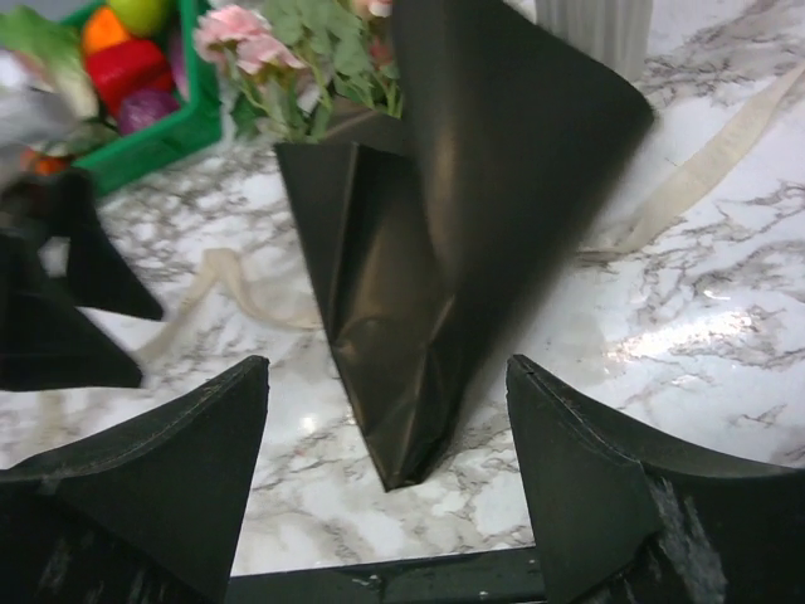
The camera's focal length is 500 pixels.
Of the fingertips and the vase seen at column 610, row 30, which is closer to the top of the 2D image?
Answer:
the vase seen at column 610, row 30
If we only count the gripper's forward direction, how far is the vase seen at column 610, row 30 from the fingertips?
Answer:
11.0 inches
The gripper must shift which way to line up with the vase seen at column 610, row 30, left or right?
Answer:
right
